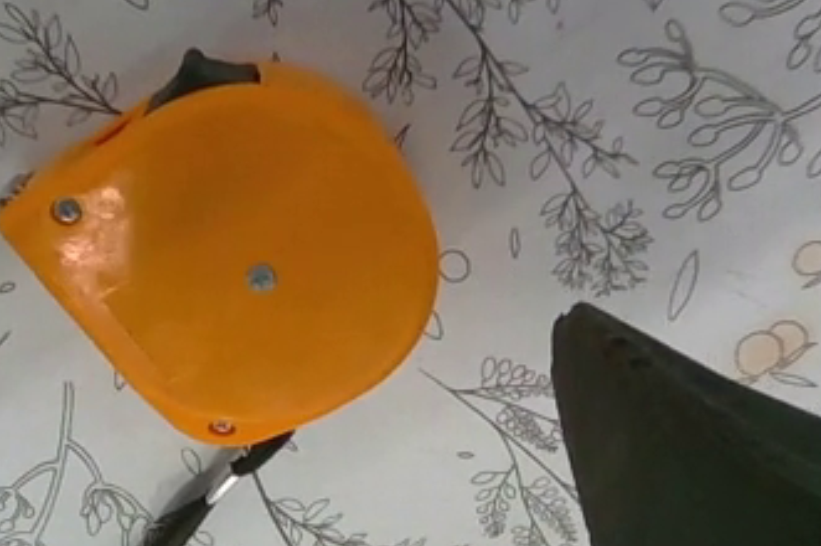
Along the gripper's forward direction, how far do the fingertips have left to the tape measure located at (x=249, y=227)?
0.8 cm
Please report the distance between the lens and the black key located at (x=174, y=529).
18.9 cm
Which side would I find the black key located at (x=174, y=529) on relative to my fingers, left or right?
Left
